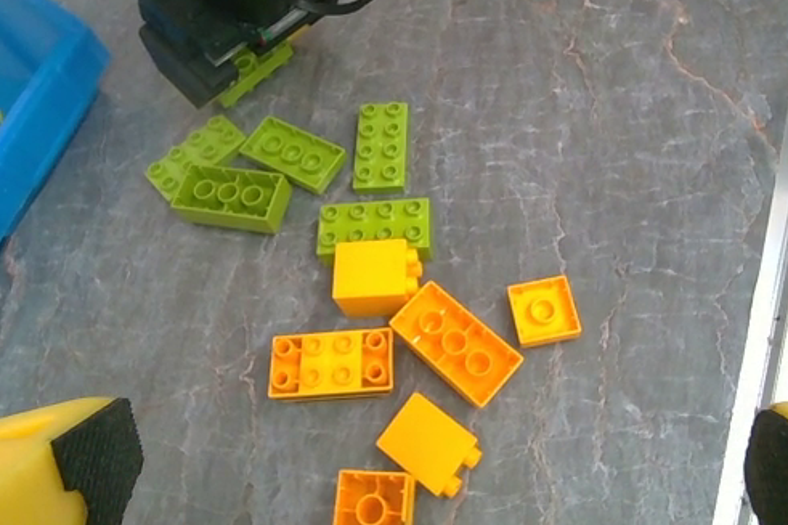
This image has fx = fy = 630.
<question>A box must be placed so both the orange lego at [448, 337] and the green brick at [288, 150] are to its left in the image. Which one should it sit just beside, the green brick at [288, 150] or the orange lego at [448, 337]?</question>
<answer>The orange lego.</answer>
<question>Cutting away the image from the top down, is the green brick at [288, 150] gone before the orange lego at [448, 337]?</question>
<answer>Yes.</answer>
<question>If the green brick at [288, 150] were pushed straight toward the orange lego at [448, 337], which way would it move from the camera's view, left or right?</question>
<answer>Right.</answer>
